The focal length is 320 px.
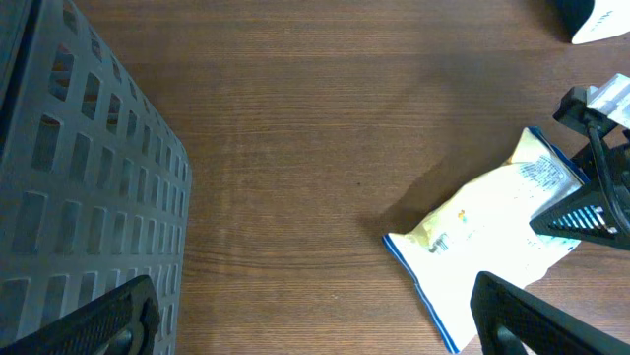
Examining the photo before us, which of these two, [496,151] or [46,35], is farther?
[496,151]

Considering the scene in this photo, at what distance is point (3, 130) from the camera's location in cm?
12.2

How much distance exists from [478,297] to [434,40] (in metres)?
0.41

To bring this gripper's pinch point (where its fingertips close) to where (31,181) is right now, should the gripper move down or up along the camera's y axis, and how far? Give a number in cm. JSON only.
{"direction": "up", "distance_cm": 3.2}

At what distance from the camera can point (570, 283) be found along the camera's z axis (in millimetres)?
346

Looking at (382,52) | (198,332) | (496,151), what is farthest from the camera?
(382,52)

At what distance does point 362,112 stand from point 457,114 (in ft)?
0.39

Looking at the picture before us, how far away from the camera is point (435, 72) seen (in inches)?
16.31

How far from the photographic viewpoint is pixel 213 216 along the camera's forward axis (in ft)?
1.25

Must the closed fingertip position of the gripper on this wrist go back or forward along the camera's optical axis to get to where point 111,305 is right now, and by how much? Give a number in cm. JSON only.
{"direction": "back", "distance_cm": 2.0}

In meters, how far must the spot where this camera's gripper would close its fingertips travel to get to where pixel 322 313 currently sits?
0.28

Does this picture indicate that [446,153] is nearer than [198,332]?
No

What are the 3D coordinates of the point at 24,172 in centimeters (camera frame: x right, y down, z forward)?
(-12.2, -0.3, 13.2)

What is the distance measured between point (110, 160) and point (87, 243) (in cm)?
5.2

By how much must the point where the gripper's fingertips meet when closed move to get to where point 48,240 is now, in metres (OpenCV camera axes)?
(-0.124, -0.005, 0.053)

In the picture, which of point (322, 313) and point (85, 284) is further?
point (322, 313)

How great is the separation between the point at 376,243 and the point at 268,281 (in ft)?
0.43

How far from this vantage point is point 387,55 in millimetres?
423

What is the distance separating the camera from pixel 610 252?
1.155 feet

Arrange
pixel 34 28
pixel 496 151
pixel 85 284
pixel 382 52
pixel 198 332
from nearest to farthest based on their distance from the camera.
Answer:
pixel 34 28 < pixel 85 284 < pixel 198 332 < pixel 496 151 < pixel 382 52

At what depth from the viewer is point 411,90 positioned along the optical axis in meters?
0.41

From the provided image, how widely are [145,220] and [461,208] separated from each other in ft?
0.94

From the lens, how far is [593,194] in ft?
0.87

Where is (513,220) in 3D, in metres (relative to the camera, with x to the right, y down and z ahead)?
(0.192, 0.041, 0.310)

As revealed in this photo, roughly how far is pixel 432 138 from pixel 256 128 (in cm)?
21.9

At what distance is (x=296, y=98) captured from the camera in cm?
41.3

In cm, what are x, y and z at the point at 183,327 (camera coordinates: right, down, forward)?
(-14.7, 16.5, 35.1)
